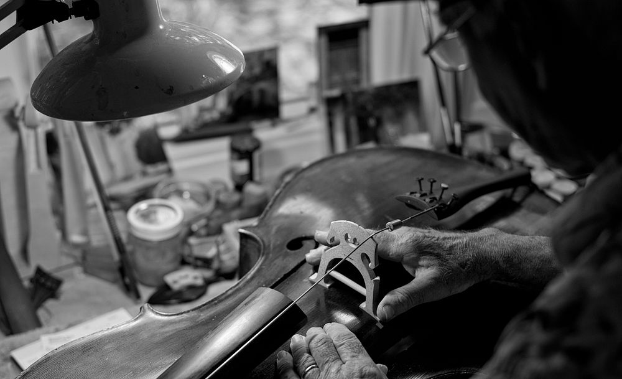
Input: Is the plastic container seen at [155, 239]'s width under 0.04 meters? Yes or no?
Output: No.
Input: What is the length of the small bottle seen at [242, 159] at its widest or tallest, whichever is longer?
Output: 0.10 meters.
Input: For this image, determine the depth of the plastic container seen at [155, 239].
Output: 1.38 meters.
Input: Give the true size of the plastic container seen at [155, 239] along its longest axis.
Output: 0.13 meters.
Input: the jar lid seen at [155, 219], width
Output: 0.08 meters.
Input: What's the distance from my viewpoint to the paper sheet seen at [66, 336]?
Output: 1.20 meters.
